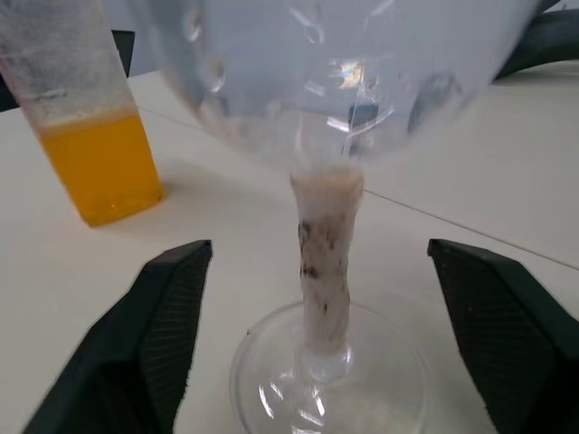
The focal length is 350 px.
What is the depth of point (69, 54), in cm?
18.2
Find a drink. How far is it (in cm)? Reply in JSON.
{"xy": [101, 158], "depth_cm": 21.3}
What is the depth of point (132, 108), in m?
0.216
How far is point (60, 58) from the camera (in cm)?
18.1
